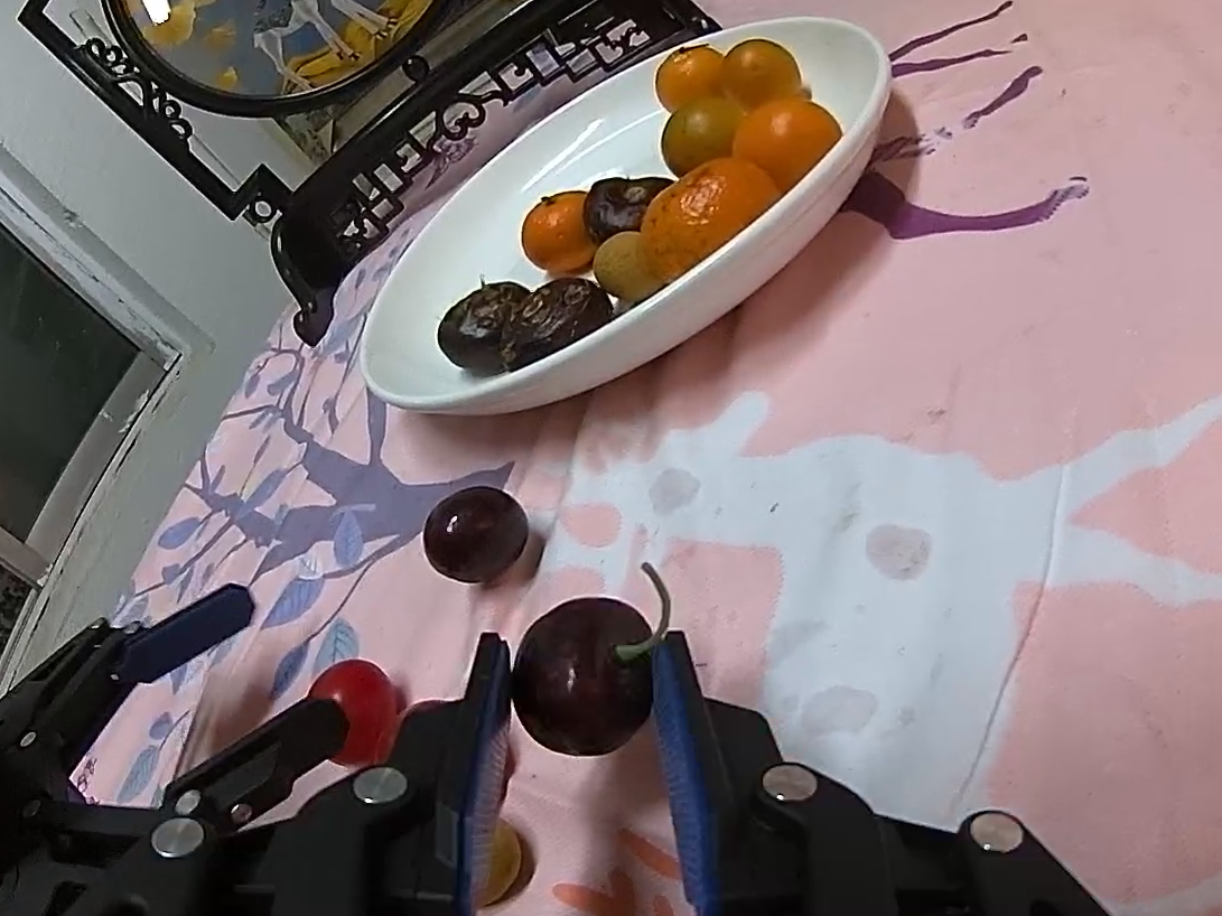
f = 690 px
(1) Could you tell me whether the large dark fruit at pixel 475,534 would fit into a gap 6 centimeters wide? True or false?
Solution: true
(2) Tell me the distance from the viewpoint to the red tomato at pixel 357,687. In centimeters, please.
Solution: 18.7 centimeters
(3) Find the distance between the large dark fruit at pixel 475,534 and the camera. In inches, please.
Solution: 7.4 inches
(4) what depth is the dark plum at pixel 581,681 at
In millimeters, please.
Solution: 117 millimeters
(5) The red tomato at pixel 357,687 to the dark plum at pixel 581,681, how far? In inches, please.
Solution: 3.9 inches
